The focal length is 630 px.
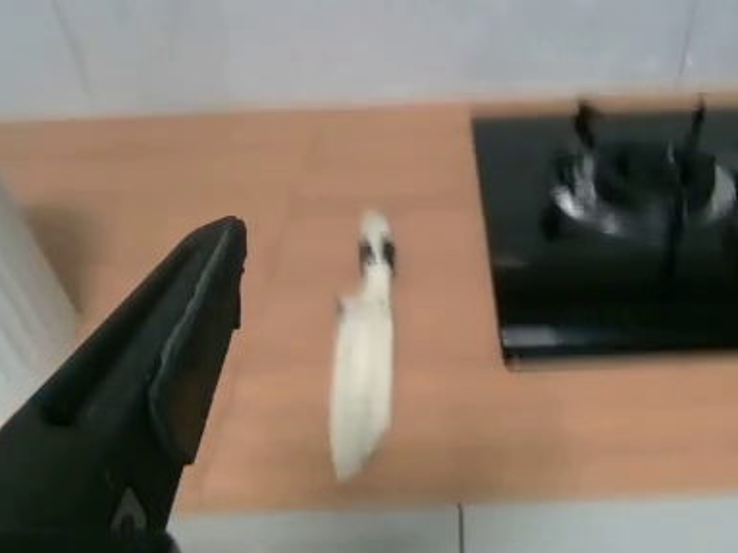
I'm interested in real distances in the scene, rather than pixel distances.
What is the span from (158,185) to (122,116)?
0.238m

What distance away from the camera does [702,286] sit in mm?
496

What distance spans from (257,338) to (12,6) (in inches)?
24.84

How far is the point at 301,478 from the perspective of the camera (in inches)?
16.07

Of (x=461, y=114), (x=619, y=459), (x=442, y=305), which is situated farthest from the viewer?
(x=461, y=114)

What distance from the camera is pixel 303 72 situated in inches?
34.23

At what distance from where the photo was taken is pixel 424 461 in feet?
1.322

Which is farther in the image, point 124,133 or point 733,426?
point 124,133

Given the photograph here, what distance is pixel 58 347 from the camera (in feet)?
1.619

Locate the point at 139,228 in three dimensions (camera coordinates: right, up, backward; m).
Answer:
(-0.224, 0.049, -0.651)

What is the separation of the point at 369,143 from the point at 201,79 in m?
0.294

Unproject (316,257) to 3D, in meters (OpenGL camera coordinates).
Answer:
(-0.045, 0.018, -0.580)

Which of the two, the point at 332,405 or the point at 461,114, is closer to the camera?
the point at 332,405

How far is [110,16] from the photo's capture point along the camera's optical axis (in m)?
0.839

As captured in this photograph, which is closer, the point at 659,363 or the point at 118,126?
the point at 659,363

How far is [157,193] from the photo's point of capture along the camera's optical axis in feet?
2.304

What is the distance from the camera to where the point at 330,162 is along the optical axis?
720 mm

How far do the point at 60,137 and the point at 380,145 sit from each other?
41.9cm

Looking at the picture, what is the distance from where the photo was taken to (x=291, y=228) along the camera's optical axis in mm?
622

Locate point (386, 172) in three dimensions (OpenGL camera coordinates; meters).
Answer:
(0.021, 0.114, -0.686)

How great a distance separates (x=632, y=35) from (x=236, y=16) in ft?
1.738

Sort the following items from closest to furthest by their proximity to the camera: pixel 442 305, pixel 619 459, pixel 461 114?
pixel 619 459, pixel 442 305, pixel 461 114

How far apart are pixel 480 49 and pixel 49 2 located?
55.7 cm
